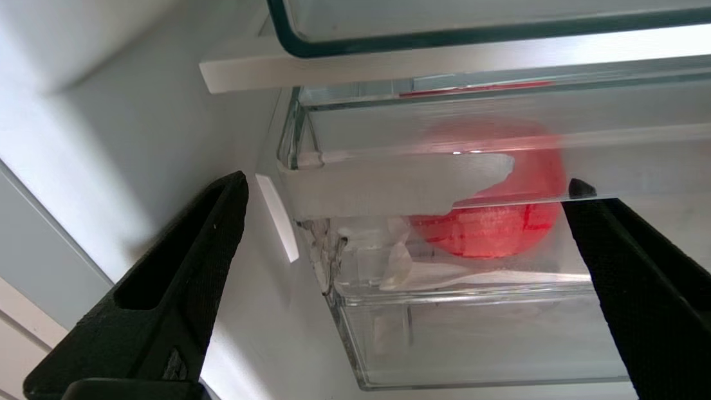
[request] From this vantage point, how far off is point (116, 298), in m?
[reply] 0.080 meters
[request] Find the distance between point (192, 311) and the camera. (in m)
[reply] 0.087 meters
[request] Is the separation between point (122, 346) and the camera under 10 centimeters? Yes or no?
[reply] yes
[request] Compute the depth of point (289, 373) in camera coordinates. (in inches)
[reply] 6.2 inches
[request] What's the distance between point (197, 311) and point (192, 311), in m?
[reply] 0.003 meters
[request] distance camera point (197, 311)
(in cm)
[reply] 9.0 centimeters
